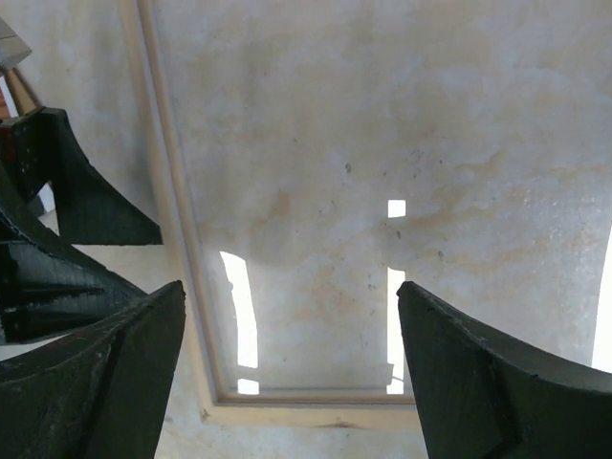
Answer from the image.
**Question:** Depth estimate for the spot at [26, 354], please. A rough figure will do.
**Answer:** 8 cm.

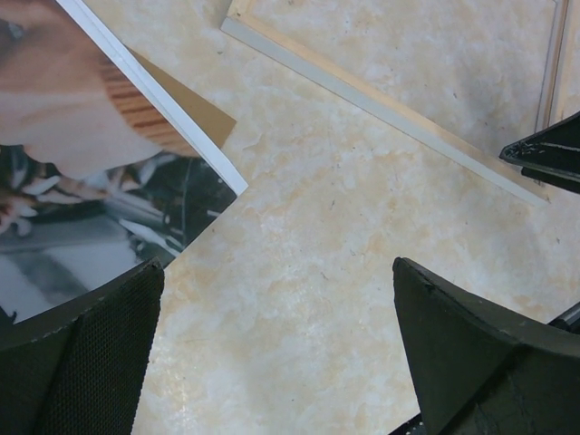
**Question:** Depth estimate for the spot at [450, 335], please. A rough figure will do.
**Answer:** 10 cm.

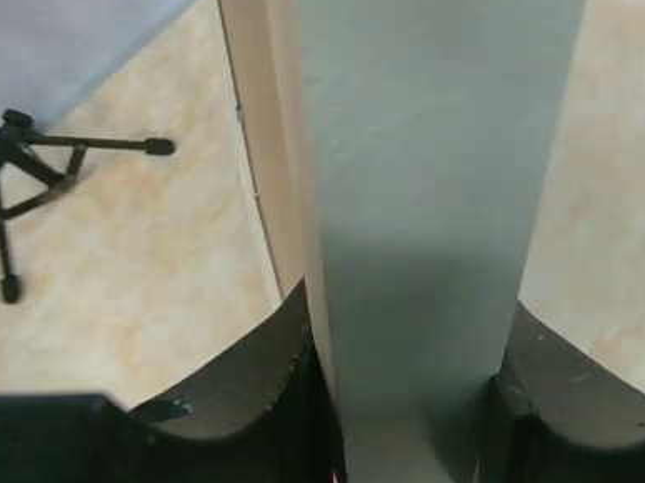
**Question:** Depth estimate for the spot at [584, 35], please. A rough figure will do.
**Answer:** 48 cm.

